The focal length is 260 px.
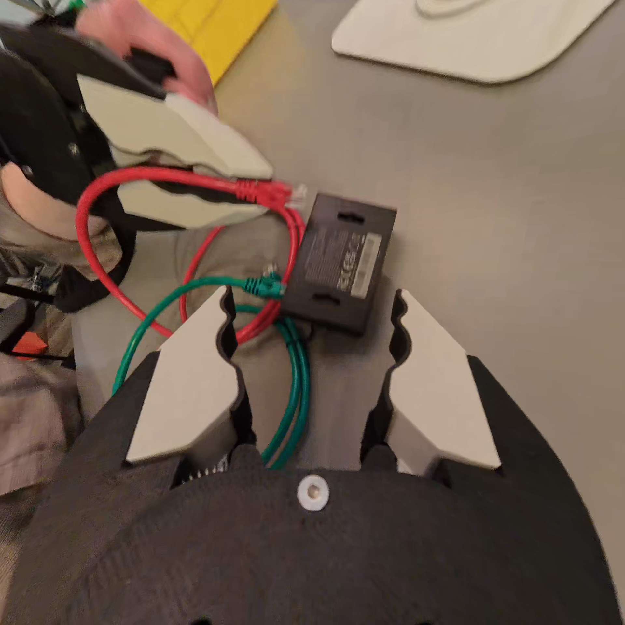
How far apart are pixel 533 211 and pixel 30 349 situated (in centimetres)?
306.0

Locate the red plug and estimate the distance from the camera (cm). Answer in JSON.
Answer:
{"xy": [274, 195], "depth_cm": 14.3}

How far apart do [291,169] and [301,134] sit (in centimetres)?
4.2

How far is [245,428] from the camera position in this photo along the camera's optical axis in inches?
3.04

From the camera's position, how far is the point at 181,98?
0.13m

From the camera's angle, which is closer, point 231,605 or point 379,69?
point 231,605

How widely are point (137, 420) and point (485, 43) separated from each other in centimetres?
30.2

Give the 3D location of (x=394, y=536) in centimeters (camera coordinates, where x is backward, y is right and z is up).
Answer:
(-4.4, 1.4, -3.8)

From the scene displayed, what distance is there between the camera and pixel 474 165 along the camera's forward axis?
0.557ft

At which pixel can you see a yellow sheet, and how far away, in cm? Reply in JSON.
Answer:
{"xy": [216, 30], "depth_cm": 35.5}

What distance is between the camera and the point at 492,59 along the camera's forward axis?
0.18m

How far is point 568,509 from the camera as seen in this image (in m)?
0.05

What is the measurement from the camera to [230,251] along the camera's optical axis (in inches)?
10.48

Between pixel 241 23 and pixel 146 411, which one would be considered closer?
pixel 146 411

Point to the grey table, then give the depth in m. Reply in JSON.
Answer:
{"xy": [473, 202], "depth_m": 0.163}

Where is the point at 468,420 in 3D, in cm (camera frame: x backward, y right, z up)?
(-6.7, 4.0, -2.8)

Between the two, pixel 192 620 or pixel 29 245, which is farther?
pixel 29 245

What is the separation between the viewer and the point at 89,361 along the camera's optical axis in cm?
34.0

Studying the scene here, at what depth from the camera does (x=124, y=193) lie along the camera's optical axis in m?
0.16

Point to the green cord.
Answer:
(294, 389)

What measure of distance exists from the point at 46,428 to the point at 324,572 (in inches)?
13.47
